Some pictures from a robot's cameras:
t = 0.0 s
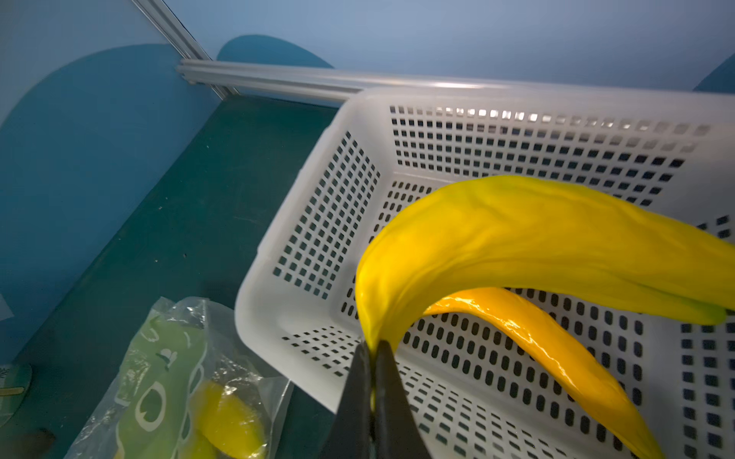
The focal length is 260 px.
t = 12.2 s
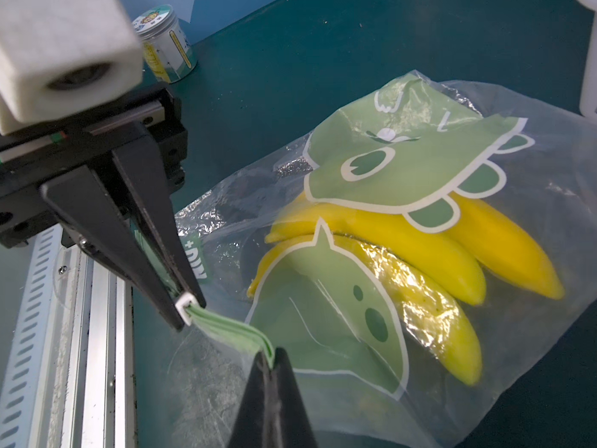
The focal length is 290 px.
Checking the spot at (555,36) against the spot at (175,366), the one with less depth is the spot at (175,366).
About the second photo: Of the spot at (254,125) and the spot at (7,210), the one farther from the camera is the spot at (254,125).
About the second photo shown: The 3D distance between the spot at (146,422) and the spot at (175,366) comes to 41 millimeters.
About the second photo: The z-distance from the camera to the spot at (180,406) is 223 millimeters.
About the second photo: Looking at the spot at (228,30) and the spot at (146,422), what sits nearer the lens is the spot at (146,422).
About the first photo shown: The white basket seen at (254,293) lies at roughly 221 millimeters from the camera.
